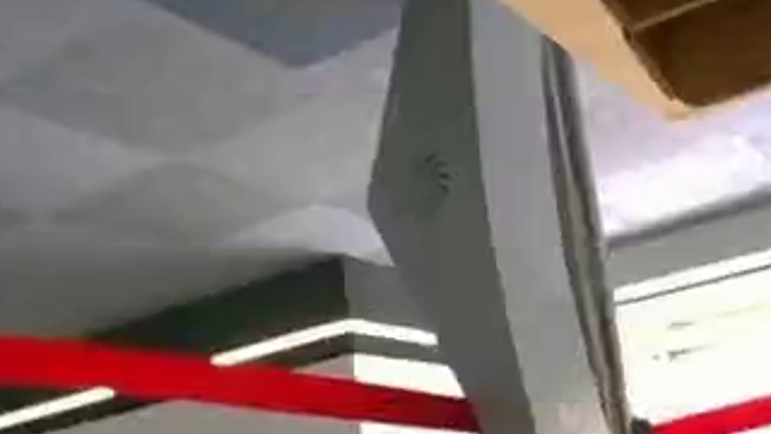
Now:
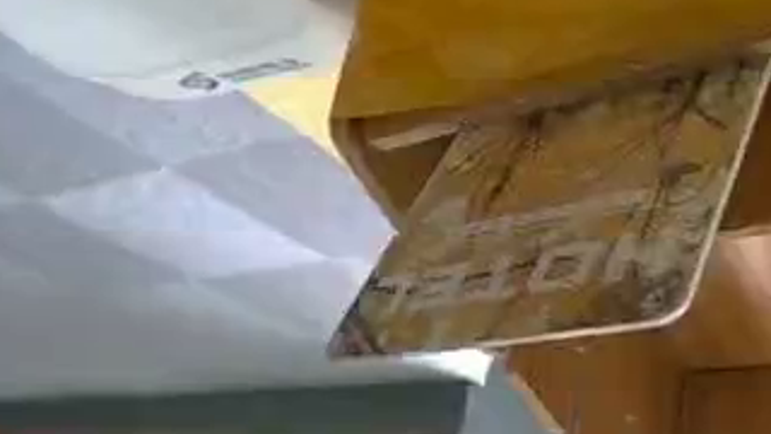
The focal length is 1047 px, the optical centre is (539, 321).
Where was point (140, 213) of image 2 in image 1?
out of view
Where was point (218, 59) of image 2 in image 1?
out of view
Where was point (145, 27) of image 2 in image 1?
out of view
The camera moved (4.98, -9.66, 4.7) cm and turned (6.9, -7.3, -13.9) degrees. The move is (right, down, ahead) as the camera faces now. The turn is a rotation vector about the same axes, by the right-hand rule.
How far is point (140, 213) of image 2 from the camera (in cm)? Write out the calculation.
In image 1: out of view, so can't triangulate
Depth by eye ≈ 250.7 cm
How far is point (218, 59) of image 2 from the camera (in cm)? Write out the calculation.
In image 1: out of view, so can't triangulate
Depth by eye ≈ 24.1 cm
